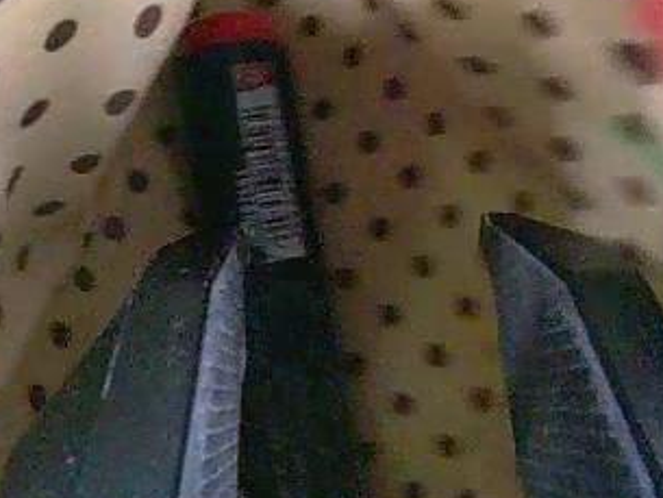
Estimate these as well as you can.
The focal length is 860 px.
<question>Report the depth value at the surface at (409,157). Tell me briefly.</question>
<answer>From the lens, the surface at (409,157) is about 120 millimeters away.</answer>
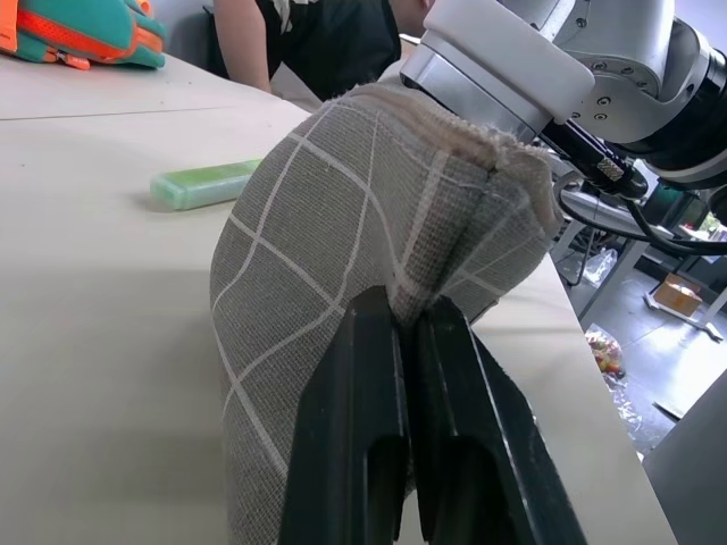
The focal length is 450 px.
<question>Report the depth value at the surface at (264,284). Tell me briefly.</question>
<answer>From the lens, the surface at (264,284) is about 125 millimeters away.</answer>
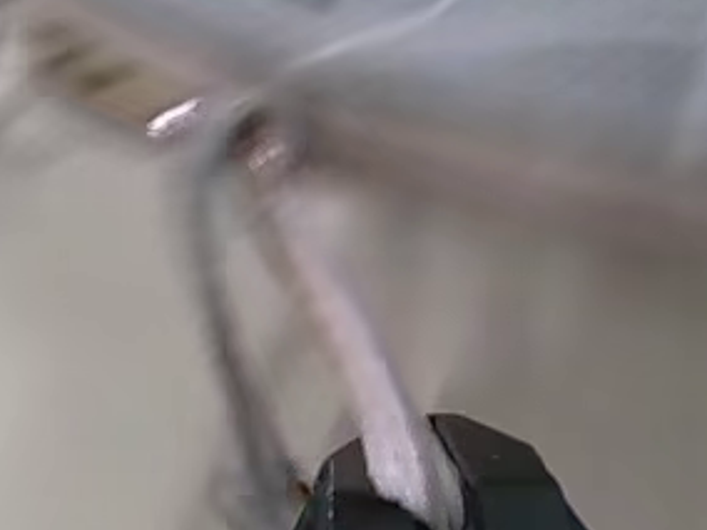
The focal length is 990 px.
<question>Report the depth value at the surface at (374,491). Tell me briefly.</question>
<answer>From the lens, the surface at (374,491) is about 75 millimeters away.</answer>
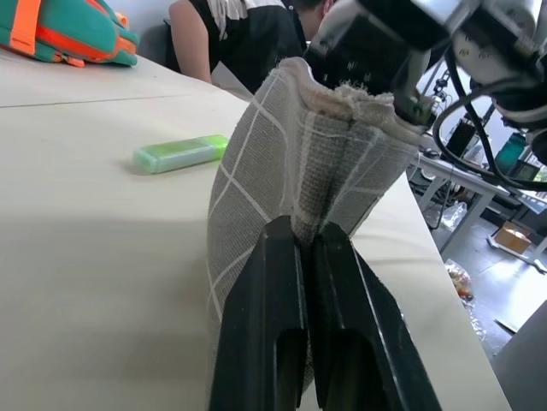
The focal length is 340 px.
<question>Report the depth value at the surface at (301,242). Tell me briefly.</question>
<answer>From the lens, the surface at (301,242) is about 76 millimeters away.</answer>
